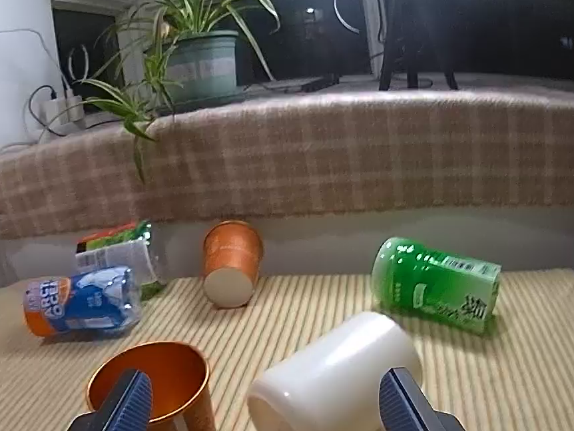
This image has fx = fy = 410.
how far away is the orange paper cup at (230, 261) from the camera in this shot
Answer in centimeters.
41.2 centimeters
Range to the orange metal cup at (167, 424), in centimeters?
19.1 centimeters
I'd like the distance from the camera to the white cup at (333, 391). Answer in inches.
8.6 inches
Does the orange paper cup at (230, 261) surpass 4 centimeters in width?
Yep
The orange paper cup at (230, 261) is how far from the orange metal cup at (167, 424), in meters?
0.237 meters
